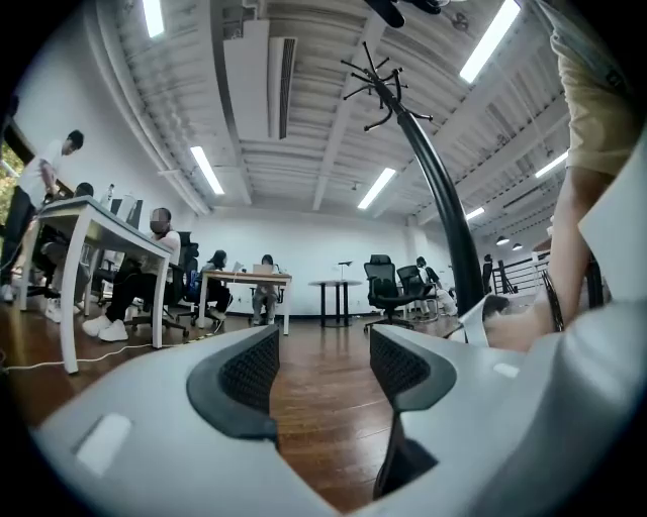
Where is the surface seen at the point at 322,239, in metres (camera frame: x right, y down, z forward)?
(-0.066, -0.347, 3.678)

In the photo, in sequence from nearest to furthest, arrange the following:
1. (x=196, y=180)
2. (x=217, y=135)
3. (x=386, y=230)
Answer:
(x=217, y=135) → (x=196, y=180) → (x=386, y=230)

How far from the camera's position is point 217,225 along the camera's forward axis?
324.6 cm

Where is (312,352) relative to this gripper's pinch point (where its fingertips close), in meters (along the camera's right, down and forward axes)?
(-0.115, 0.778, 1.034)

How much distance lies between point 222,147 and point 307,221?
7.938ft

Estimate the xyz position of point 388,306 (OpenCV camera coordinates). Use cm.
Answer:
(75.6, 63.2, 170.3)

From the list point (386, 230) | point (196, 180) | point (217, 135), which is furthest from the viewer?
point (386, 230)

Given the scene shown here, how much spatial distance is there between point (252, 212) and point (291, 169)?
1478 mm

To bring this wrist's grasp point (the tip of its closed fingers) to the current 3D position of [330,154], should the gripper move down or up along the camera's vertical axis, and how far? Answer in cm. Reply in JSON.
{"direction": "up", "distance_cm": 171.1}

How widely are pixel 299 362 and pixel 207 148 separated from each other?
359.0 centimetres

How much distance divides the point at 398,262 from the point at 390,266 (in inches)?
76.38

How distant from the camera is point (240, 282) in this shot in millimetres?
2134

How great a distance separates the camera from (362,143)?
2.254 metres

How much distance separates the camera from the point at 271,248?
336.7 centimetres

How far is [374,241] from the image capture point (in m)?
3.969

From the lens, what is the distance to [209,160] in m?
2.333

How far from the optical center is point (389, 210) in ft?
14.019

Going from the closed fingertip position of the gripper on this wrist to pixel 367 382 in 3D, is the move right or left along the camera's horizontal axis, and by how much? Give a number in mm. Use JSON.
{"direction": "right", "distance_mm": 213}

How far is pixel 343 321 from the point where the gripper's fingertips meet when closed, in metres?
2.977

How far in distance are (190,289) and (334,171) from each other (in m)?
3.253

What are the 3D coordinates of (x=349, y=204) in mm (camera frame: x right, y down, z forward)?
(646, -1365, 4046)

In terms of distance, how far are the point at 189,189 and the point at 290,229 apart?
7.896 feet

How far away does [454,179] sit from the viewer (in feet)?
8.975

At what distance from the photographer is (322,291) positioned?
258.8 centimetres

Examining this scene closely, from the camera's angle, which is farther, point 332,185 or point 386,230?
point 386,230

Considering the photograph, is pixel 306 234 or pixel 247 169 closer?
pixel 247 169

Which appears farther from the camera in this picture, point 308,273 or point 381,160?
point 308,273
